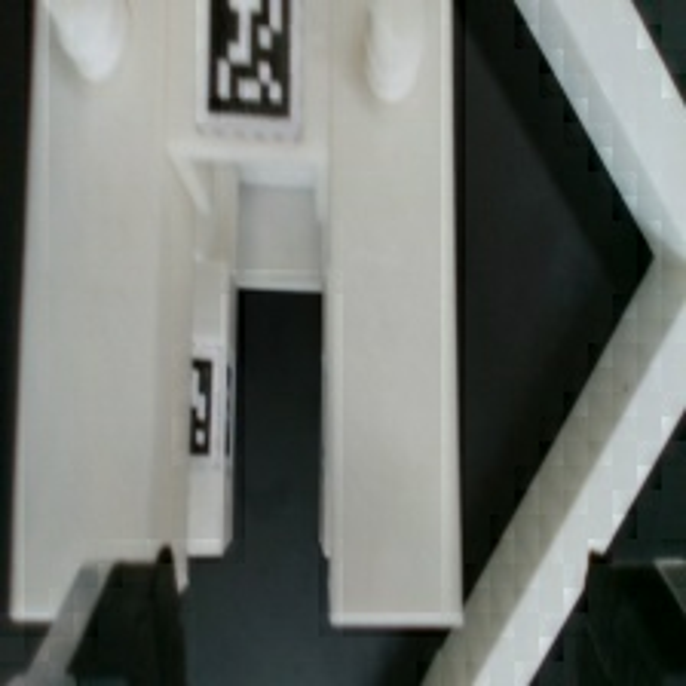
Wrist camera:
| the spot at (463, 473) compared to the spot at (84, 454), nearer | The spot at (84, 454). |
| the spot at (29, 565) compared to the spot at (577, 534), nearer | The spot at (29, 565). |
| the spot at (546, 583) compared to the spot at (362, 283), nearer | The spot at (362, 283). |
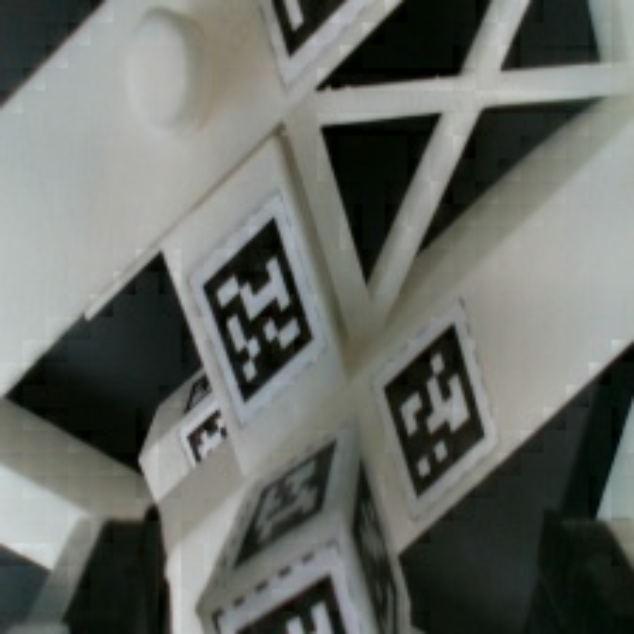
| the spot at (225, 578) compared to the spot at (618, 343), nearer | The spot at (225, 578). |
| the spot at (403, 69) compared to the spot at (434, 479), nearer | The spot at (434, 479). |
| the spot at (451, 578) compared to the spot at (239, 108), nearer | The spot at (239, 108). |
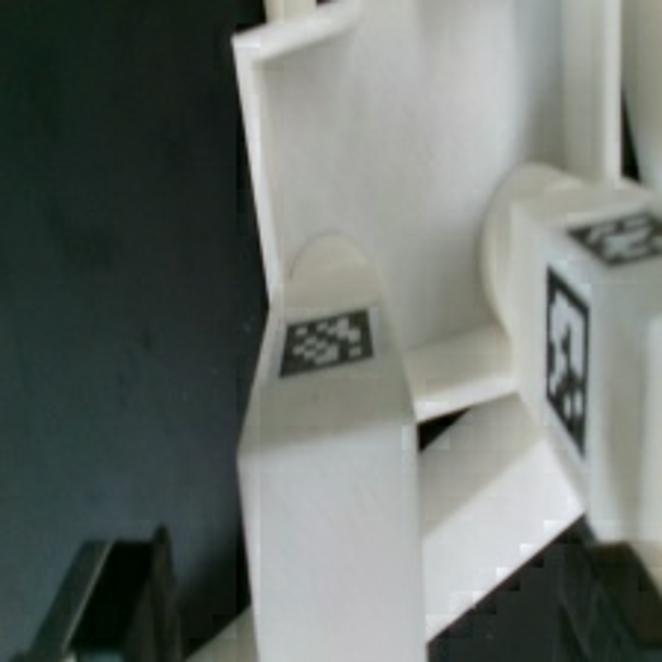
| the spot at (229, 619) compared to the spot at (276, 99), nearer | The spot at (276, 99). |
